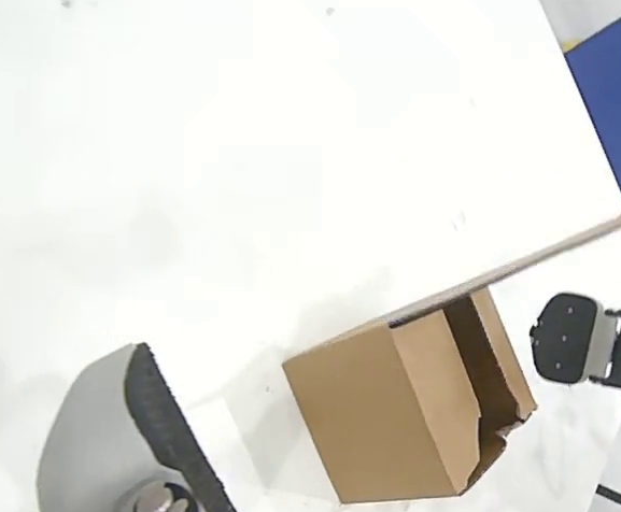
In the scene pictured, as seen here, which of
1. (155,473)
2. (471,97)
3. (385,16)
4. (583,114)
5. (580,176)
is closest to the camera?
(155,473)

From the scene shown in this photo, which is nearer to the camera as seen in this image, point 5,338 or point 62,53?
point 5,338

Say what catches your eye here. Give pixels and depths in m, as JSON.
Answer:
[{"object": "carton", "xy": [406, 418], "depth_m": 0.215}]

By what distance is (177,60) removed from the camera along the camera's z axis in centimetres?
29.8

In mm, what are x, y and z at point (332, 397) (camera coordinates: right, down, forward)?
(9, 66, 244)

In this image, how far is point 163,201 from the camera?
0.865 feet

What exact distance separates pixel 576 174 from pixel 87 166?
1.755ft

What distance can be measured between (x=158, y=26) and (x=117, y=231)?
0.116m

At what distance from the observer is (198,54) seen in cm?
30.9

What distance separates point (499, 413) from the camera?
0.250m

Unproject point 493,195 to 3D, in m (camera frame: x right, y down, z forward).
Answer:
(0.160, -0.057, 0.455)

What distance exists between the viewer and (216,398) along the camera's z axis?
24.1cm

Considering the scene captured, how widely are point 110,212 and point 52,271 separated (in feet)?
0.119

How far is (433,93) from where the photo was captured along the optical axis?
1.463ft

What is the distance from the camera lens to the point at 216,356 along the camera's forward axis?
0.815 feet

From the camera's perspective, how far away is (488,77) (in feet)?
1.702

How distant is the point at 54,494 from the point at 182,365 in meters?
0.152

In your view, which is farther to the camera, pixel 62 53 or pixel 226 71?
pixel 226 71
